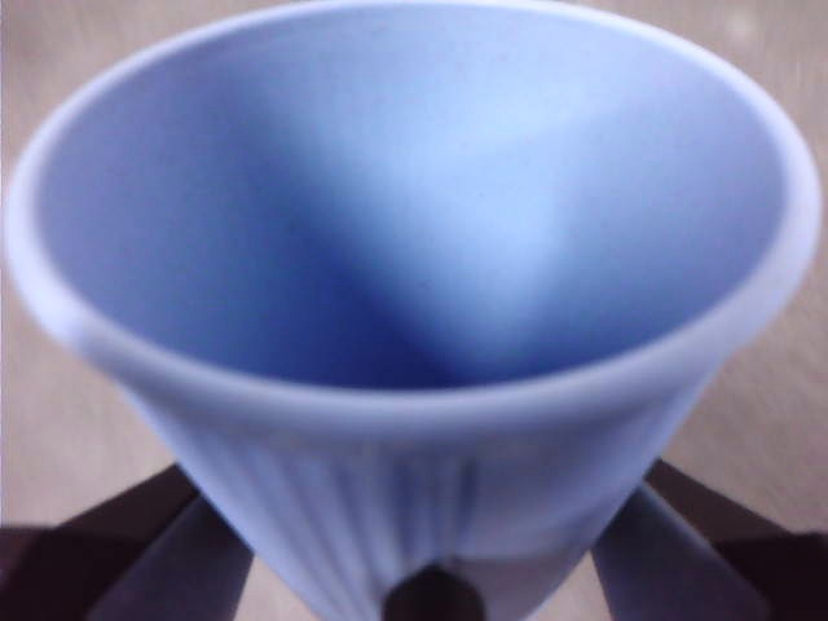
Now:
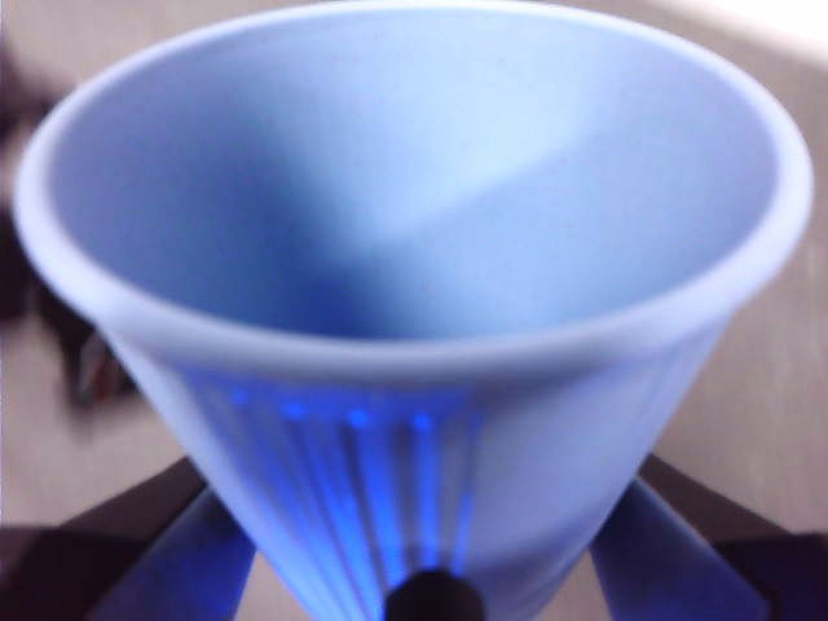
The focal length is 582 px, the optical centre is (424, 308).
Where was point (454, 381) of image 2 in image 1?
moved
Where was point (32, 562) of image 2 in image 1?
on the gripper
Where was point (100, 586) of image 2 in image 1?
on the gripper
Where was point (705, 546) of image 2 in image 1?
on the gripper
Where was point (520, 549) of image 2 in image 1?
moved
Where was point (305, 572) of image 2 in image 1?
moved
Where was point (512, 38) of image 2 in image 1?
moved
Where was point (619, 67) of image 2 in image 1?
moved
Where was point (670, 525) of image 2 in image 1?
on the gripper
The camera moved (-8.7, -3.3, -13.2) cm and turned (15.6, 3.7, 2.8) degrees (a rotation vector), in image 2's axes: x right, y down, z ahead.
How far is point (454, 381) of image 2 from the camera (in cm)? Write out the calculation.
Match in image 1: it moved, so can't triangulate
Estimated depth ≈ 4.7 cm
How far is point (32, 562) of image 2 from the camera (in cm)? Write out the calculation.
Match in image 1: it moves with the camera, so can't triangulate
Estimated depth ≈ 5.4 cm
